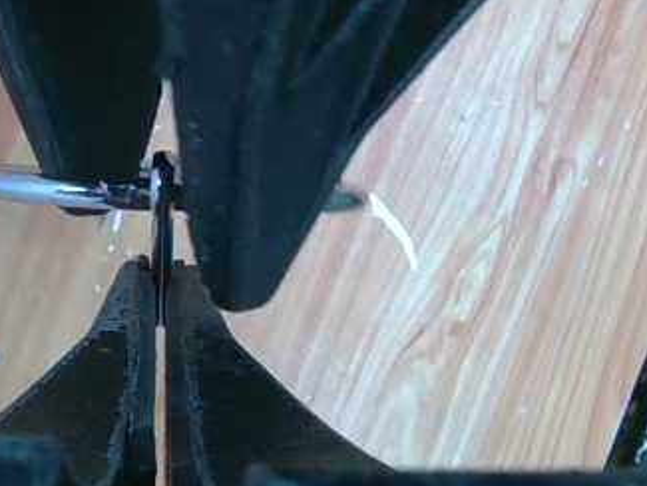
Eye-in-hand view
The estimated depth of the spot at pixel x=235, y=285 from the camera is 0.11 meters.
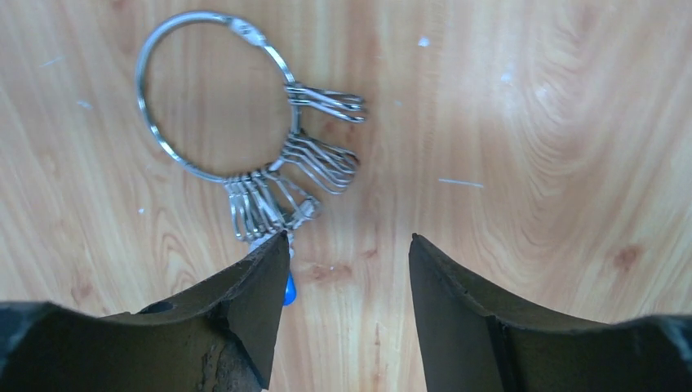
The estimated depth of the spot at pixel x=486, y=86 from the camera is 0.16 meters.
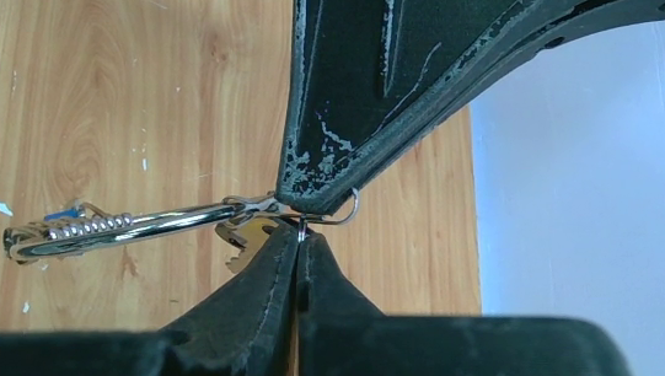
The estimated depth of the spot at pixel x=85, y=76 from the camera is 0.37 meters.
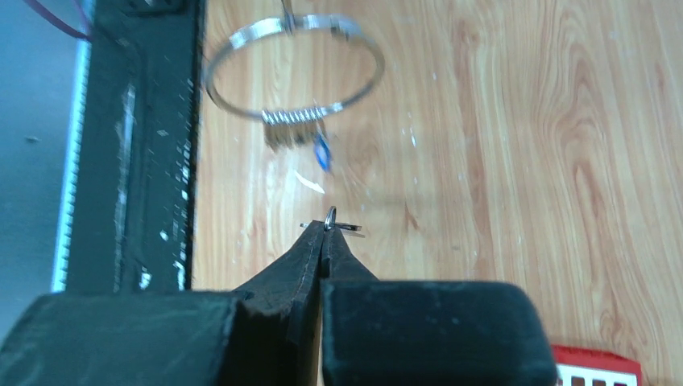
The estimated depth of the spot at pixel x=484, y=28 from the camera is 0.34 meters.
